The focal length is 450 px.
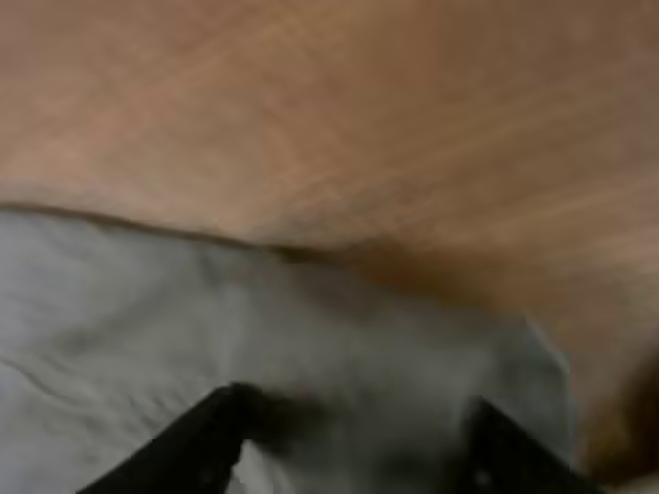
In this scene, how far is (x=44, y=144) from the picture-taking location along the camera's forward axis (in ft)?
0.472

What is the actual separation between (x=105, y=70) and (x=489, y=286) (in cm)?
12.8

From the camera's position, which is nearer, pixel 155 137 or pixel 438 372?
pixel 438 372

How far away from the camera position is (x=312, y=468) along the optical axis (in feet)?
0.346

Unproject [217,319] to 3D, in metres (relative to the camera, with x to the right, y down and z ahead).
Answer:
(-0.029, 0.019, 0.116)

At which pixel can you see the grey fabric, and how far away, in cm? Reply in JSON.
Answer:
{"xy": [186, 330], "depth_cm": 12.0}

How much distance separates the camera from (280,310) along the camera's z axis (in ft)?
0.360

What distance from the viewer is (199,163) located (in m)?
0.127

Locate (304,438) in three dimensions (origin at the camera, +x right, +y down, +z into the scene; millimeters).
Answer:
(-6, 46, 106)

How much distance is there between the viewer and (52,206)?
14.2cm

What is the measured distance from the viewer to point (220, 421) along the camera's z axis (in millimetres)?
82

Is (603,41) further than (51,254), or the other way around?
(51,254)

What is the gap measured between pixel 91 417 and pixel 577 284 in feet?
0.439

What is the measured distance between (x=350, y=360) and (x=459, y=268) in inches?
1.32

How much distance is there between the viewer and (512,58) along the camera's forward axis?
10.3 centimetres

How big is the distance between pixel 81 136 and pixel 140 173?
2.6cm

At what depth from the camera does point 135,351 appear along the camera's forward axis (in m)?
0.125
